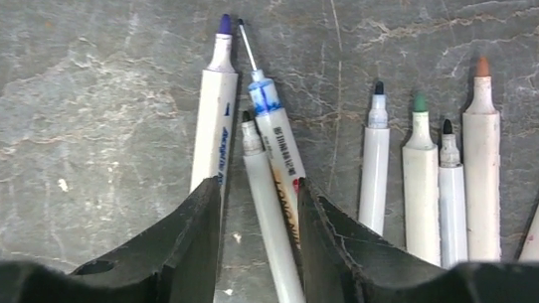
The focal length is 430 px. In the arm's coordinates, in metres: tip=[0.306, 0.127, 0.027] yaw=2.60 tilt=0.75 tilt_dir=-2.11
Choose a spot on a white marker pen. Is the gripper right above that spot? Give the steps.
White marker pen: pixel (272, 119)
Going straight down, the gripper lands at: (259, 177)
Error right in the image ≈ 0.005 m
Error up in the image ≈ 0.022 m
Image right, in the arm's axes = (cos(yaw), sin(yaw)) = (cos(2.60), sin(2.60)) = (-0.857, 0.516)
Image up, in the arm's axes = (-sin(yaw), cos(yaw)) = (-0.516, -0.857)
Move = error right * image right + error up * image up = 0.005 * (-0.857, 0.516) + 0.022 * (-0.516, -0.857) = (-0.016, -0.016) m
New position = tip + move = (0.306, 0.127) + (-0.016, -0.016) = (0.290, 0.111) m
Distance to move = sqrt((-0.016)^2 + (-0.016)^2) = 0.023 m
Lined up (within 0.02 m)? 0.023 >= 0.02, so no
